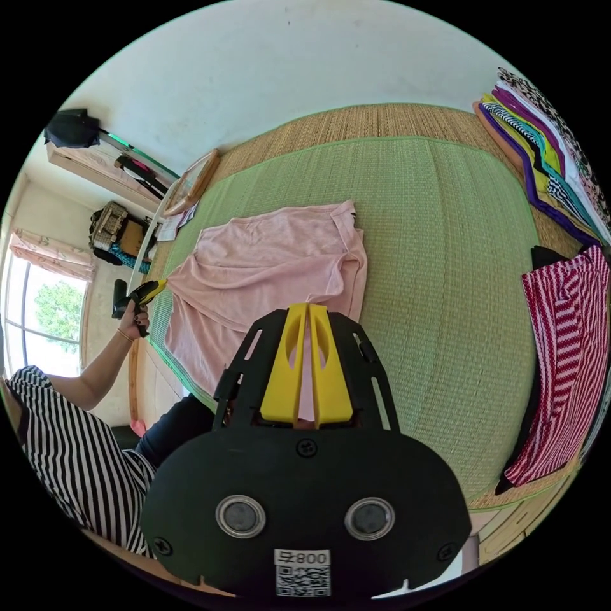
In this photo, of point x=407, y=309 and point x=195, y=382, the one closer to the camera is point x=407, y=309.
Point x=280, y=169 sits four hundred seven millimetres from the camera.
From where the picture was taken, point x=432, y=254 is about two hundred eighteen millimetres away.
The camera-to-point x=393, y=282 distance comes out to two hundred forty-one millimetres.
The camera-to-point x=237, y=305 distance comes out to three hundred sixty-five millimetres.
